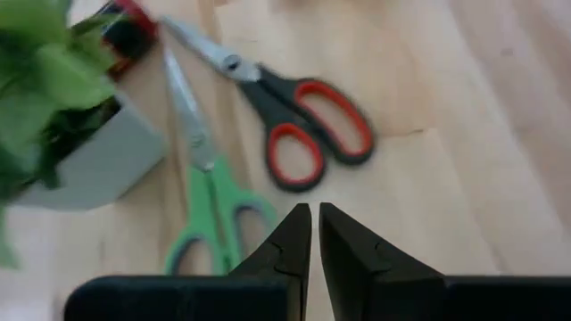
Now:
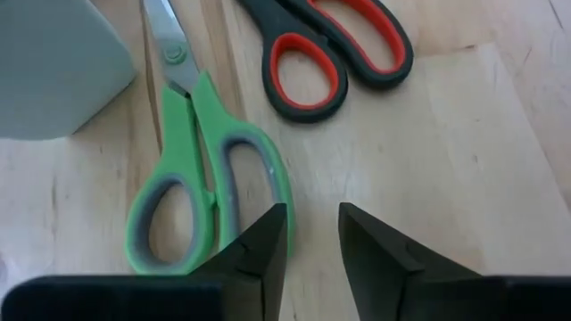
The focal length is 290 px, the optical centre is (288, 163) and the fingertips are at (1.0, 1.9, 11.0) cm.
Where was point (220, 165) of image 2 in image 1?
[231, 227]
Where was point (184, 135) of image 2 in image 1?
[203, 202]
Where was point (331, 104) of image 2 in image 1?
[315, 178]
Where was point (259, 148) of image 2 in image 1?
[261, 212]
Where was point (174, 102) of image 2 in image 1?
[196, 176]
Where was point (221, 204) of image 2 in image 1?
[233, 257]
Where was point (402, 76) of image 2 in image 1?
[368, 156]
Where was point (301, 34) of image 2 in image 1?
[293, 124]
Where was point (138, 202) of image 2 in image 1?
[171, 256]
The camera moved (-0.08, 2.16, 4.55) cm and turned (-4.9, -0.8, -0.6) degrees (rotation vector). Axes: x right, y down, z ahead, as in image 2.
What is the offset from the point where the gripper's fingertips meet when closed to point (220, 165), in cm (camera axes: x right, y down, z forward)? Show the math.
Match in image 1: (231, 227)
Lens distortion: small
Without the rotation = (231, 227) rotated by (4.9, 0.8, 0.6) degrees = (235, 201)
Parallax in y = 201 - 165 = 36 px
Pixels from centre = 201 - 163 = 38 px
Depth = (focal length * move down - pixels from centre * move ahead) / parallax = (290 * 2.16 - 38 * 4.55) / 36 = (626.4 - 172.9) / 36 = 453.5 / 36 = 12.6 cm
Right of the camera = (x - centre x) * depth / focal length = (220 - 288) * 12.6 / 290 = -3.0 cm
Down from the camera = (y - centre y) * depth / focal length = (165 - 163) * 12.6 / 290 = 0.1 cm
From the fingertips = (right, down, depth) - fingertips = (-3.0, 0.1, 12.6) - (1.0, 1.9, 11.0) = (-4.0, -1.8, 1.6) cm
Would the fingertips close on that exact spot? no
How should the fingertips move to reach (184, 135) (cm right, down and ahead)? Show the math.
Match in image 1: (203, 202)
Lens distortion: small
Without the rotation = (203, 202) rotated by (4.9, 0.8, 0.6) degrees = (208, 176)
Parallax in y = 176 - 135 = 41 px
Pixels from centre = 176 - 163 = 13 px
Depth = (focal length * move down - pixels from centre * move ahead) / parallax = (290 * 2.16 - 13 * 4.55) / 41 = (626.4 - 59.15) / 41 = 567.25 / 41 = 13.8 cm
Right of the camera = (x - centre x) * depth / focal length = (184 - 288) * 13.8 / 290 = -4.9 cm
Down from the camera = (y - centre y) * depth / focal length = (135 - 163) * 13.8 / 290 = -1.3 cm
From the fingertips = (right, down, depth) - fingertips = (-4.9, -1.3, 13.8) - (1.0, 1.9, 11.0) = (-5.9, -3.2, 2.8) cm
Would the fingertips close on that exact spot? no
